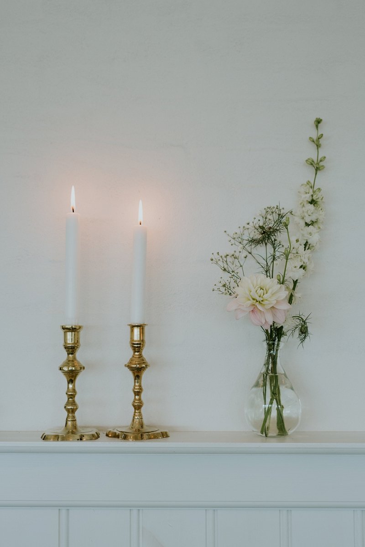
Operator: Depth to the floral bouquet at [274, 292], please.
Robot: 4.3 feet, roughly.
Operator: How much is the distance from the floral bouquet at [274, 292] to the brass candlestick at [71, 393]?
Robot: approx 1.2 feet
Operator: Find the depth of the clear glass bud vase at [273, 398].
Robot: Looks like 4.3 feet.
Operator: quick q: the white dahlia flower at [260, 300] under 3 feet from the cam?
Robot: No.
